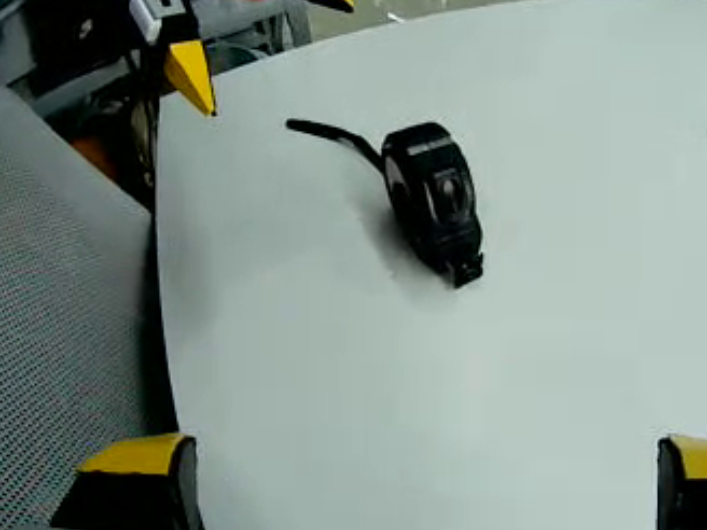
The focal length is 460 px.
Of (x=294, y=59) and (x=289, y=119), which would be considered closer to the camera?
(x=289, y=119)

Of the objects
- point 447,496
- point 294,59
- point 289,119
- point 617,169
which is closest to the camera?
point 447,496

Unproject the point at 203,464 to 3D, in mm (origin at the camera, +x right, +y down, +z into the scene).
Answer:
(-96, 124, 257)

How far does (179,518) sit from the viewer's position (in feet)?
0.259

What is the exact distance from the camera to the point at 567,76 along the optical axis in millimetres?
477

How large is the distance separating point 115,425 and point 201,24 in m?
0.985

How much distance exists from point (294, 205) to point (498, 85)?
0.916 ft

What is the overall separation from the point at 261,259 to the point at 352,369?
0.123 metres

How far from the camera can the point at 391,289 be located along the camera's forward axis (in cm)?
32.1

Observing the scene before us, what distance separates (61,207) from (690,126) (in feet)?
2.044

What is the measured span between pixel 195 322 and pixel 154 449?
24.2 centimetres

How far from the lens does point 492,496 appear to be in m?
0.220

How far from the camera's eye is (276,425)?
10.58 inches

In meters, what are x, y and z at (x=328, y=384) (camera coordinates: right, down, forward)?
(-0.017, 0.075, 0.281)

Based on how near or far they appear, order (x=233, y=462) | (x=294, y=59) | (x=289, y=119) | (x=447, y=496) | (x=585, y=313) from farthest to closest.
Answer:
(x=294, y=59), (x=289, y=119), (x=585, y=313), (x=233, y=462), (x=447, y=496)

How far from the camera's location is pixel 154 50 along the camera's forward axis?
251 millimetres

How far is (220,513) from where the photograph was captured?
0.235 m

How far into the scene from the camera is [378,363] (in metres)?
0.286

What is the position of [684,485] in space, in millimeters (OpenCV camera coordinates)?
(70, 51, 73)

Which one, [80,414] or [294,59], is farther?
[294,59]

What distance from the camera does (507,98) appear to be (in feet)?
1.502

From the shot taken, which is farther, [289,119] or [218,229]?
[289,119]

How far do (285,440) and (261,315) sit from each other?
9.6cm
